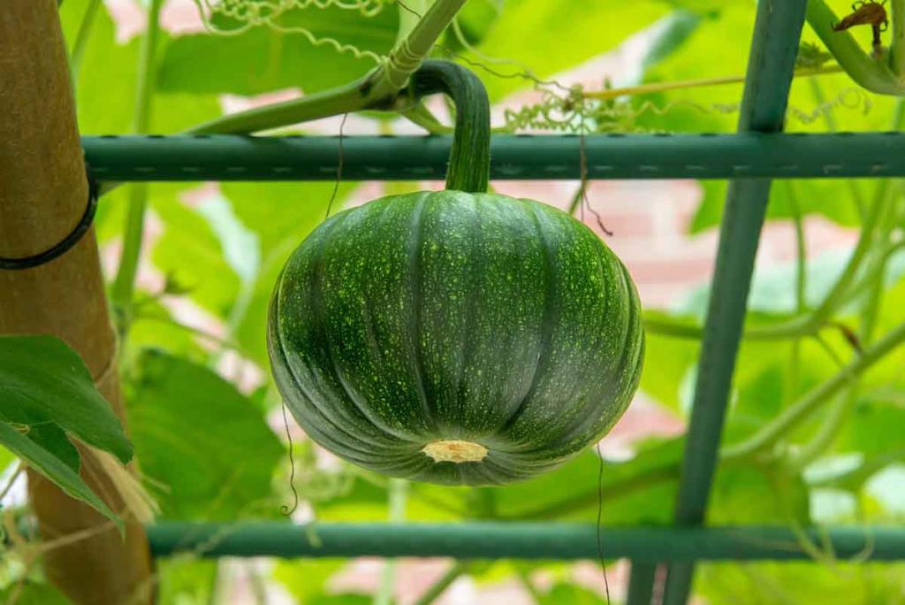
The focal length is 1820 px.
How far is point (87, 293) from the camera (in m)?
0.929
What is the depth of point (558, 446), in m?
0.838
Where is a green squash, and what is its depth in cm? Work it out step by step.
Location: (455, 338)
Endpoints: (270, 330), (642, 343)
Size in the image = sqrt((642 - 270)**2 + (343 - 330)**2) = 372 px
Physical size ~ 16.7 cm
Distance = focal length * physical size / size in the image = 1820 * 16.7 / 372 = 81.7 cm
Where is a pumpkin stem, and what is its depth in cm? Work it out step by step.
Location: (465, 121)
Endpoints: (444, 61), (482, 192)
Size in the image = sqrt((482 - 444)**2 + (192 - 61)**2) = 136 px
Physical size ~ 6.4 cm
Distance = focal length * physical size / size in the image = 1820 * 6.4 / 136 = 85.6 cm
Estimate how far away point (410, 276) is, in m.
0.810
